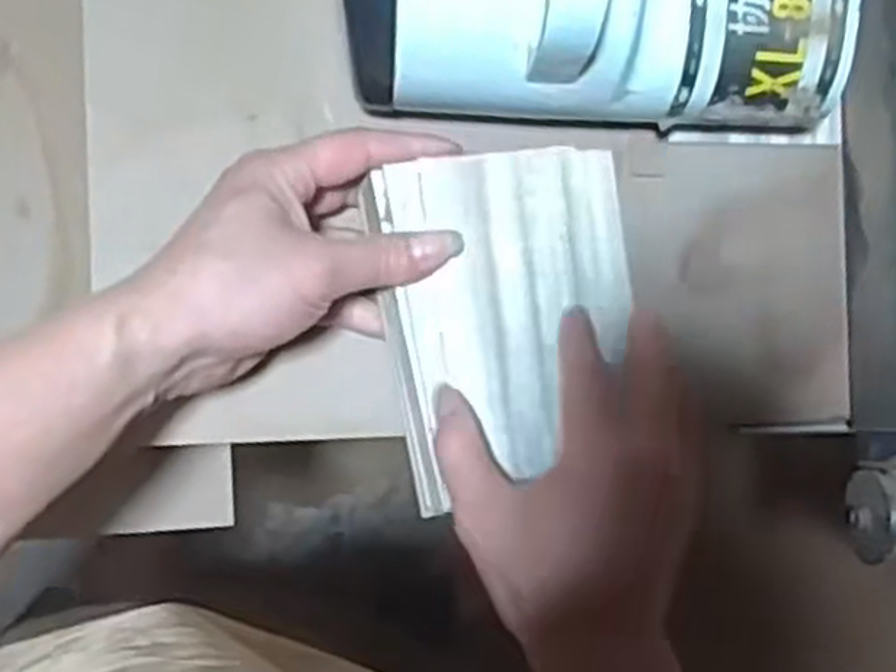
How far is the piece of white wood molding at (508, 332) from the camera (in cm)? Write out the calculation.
Edge pixels: (482, 153), (541, 475)
Actual size ≈ 15.3 cm
Size in pixels = sqrt((541 - 482)^2 + (475 - 153)^2) = 327 px
Focal length ≈ 1050 px
Depth = focal length * actual size / size in pixels = 1050 * 15.3 / 327 = 49.1 cm
